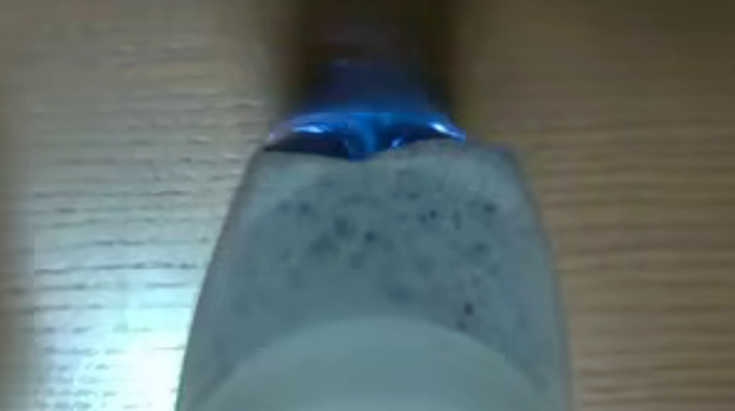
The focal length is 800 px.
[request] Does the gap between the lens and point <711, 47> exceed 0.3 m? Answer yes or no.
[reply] No.
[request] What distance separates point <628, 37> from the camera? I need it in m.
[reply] 0.187 m.
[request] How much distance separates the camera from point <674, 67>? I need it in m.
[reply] 0.189 m.
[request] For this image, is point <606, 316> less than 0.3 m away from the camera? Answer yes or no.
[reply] Yes.
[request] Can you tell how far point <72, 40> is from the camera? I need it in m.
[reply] 0.179 m.
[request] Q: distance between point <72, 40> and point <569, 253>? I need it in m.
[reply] 0.128 m.
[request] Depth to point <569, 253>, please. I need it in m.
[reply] 0.197 m.
